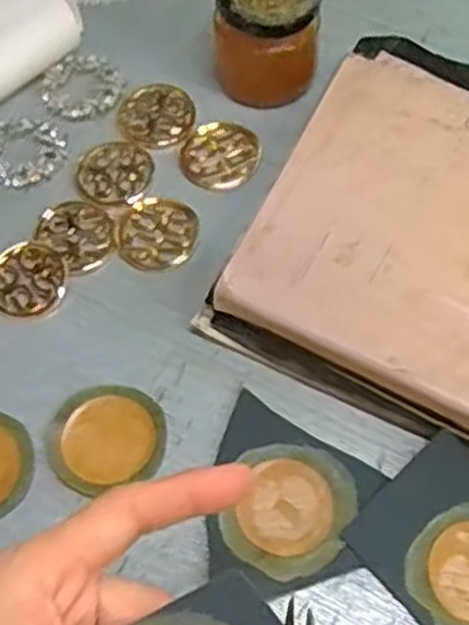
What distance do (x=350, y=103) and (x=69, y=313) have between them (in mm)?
190

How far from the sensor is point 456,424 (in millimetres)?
377

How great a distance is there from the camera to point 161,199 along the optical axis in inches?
18.54

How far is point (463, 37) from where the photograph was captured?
52.7 cm

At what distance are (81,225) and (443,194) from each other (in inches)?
7.85

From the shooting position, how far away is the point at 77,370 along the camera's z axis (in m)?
0.425

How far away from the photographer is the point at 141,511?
11.12 inches

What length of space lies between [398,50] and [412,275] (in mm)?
145

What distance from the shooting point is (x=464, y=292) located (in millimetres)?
389

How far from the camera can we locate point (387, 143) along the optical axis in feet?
1.423

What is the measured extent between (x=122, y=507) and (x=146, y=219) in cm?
22.3

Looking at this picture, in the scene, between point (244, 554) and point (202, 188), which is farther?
point (202, 188)

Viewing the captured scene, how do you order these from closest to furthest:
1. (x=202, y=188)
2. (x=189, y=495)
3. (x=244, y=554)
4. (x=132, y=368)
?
1. (x=189, y=495)
2. (x=244, y=554)
3. (x=132, y=368)
4. (x=202, y=188)

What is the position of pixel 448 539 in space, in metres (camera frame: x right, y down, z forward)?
(0.099, 0.106, 0.376)

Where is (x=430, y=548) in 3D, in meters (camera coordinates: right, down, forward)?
(0.091, 0.110, 0.374)

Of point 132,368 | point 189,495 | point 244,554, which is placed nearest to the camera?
point 189,495

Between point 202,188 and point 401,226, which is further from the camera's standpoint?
point 202,188

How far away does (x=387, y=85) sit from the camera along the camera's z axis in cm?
45.2

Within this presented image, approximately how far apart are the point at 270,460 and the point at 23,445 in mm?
125

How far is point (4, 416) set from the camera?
417 millimetres

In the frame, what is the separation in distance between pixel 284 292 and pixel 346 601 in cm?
14.7

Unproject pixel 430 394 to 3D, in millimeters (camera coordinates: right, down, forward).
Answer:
(90, 38, 375)
